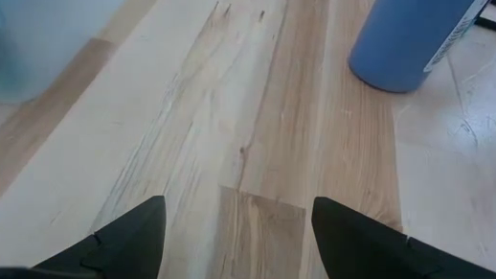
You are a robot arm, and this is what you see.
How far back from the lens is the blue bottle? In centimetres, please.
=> 15.0
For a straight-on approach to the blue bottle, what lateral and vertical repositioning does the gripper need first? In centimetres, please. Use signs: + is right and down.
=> [+9.0, -7.1]
